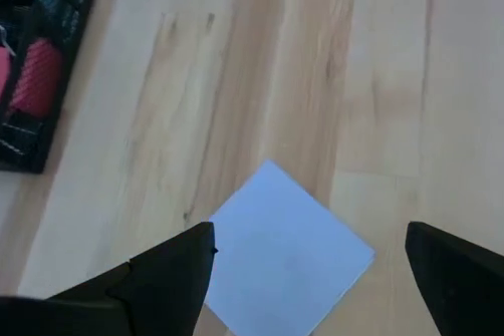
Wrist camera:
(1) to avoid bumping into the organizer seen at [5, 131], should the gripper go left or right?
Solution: Right
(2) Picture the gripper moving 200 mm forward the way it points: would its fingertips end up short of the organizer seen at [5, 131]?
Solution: No
